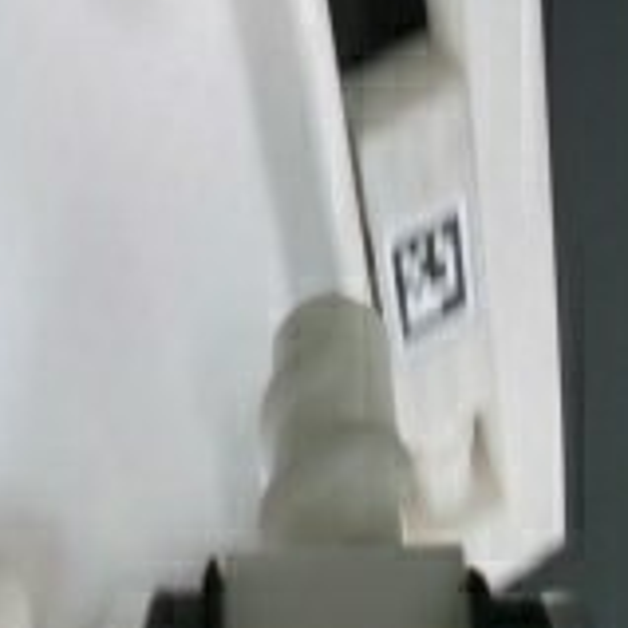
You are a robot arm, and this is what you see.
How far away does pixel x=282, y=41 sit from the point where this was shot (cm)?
17.3 cm.
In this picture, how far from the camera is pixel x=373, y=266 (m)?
0.171 m.
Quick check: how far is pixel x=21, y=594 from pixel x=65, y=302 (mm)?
58 mm.
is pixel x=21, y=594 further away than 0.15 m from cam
Yes.
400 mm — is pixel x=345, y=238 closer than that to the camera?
Yes.
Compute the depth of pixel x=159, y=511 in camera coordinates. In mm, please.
204 mm.
